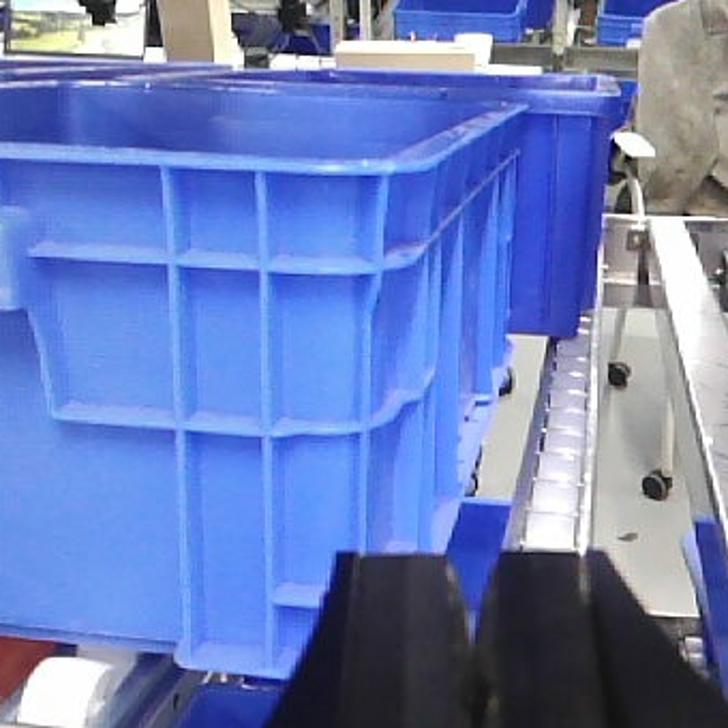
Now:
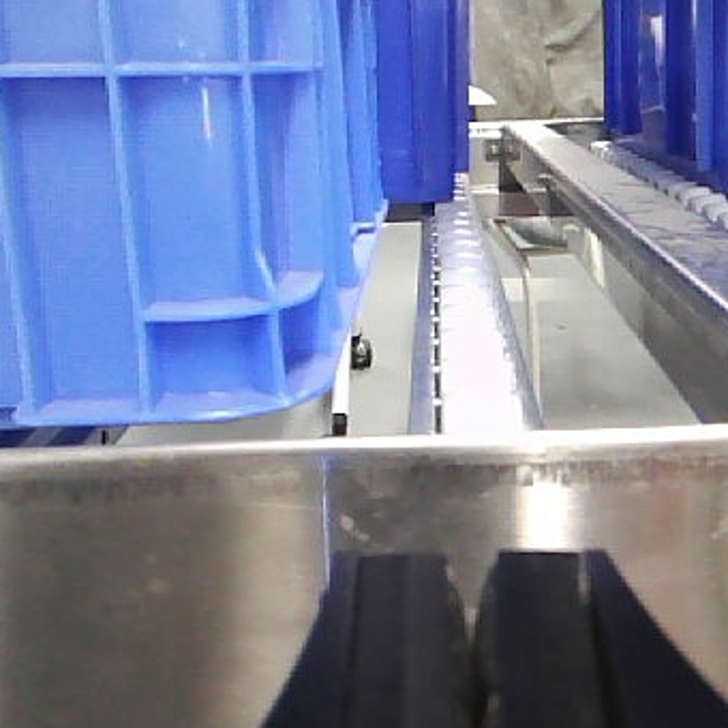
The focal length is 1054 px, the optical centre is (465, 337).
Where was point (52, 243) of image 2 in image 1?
[214, 536]
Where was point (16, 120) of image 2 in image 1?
[197, 452]
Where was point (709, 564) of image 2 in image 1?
out of view
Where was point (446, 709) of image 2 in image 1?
on the gripper
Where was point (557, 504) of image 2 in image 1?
out of view
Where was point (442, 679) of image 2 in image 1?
on the gripper
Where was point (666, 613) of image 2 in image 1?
out of view
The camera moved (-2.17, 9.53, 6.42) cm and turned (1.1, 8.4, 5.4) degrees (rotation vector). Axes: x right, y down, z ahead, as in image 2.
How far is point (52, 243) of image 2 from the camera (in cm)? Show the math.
Same point in image 1: (214, 536)
Lens distortion: small
Corrected for the turn = (214, 536) rotated by (-1.1, -8.4, -5.4) degrees = (65, 598)
Shift in y = 598 - 243 = 355 px
Pixels from centre = 598 - 337 = 261 px
Depth = (focal length * move down - pixels from centre * move ahead) / shift = (1054 * 9.53 - 261 * 6.42) / 355 = (10044.62 - 1675.62) / 355 = 8369 / 355 = 23.6 cm
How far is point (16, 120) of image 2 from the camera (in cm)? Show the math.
Same point in image 1: (197, 452)
Lens distortion: small
Corrected for the turn = (197, 452) rotated by (-1.1, -8.4, -5.4) degrees = (38, 512)
Shift in y = 512 - 120 = 392 px
Pixels from centre = 512 - 337 = 175 px
Depth = (focal length * move down - pixels from centre * move ahead) / shift = (1054 * 9.53 - 175 * 6.42) / 392 = (10044.62 - 1123.5) / 392 = 8921.12 / 392 = 22.8 cm
